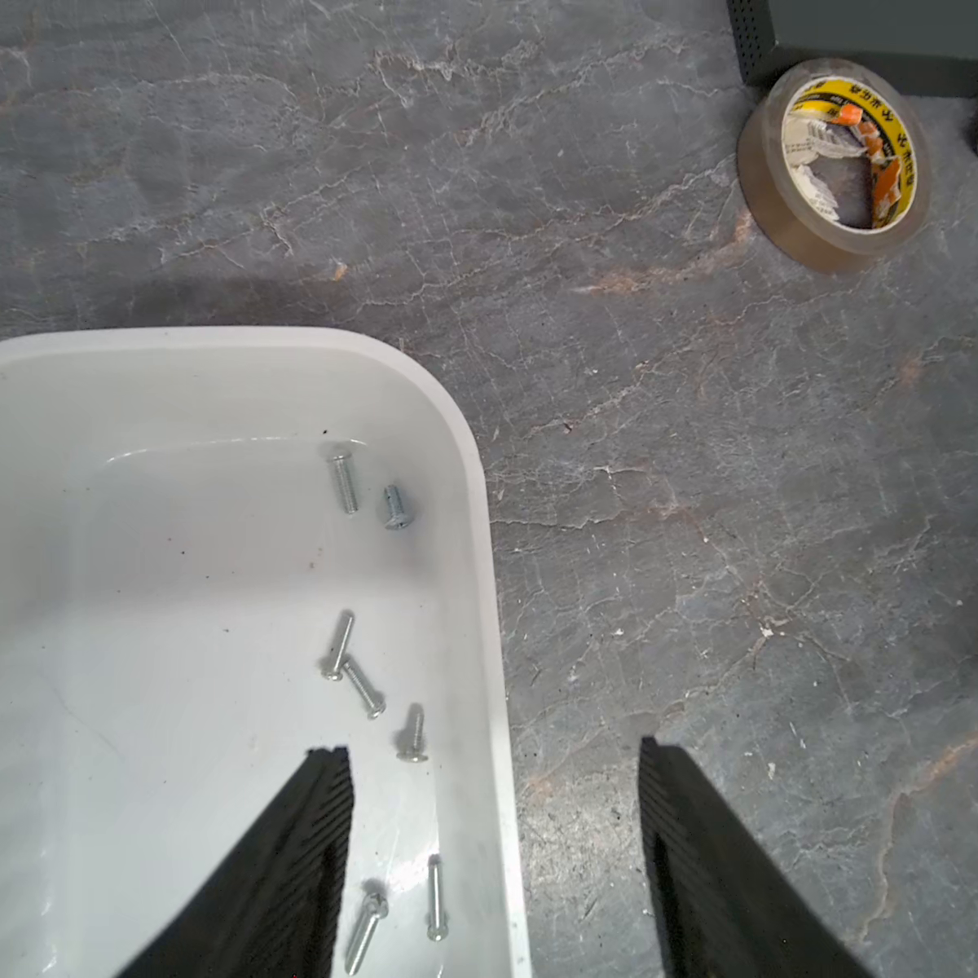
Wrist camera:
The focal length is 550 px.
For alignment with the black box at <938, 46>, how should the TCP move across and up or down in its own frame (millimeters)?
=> The sideways and vertical offset from the gripper's axis to the black box at <938, 46> is 239 mm right and 148 mm up.
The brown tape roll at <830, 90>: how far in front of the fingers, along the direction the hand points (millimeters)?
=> In the pointing direction, the distance still to close between the jaws and the brown tape roll at <830, 90> is 271 mm.
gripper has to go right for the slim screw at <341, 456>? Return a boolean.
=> false
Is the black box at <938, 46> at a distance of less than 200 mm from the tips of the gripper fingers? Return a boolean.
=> false
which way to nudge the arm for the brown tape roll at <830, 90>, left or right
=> To line up with the brown tape roll at <830, 90>, the gripper must shift right.
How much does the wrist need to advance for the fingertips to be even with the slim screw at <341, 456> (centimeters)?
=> The gripper's remaining advance to be level with the slim screw at <341, 456> is 13.4 cm.
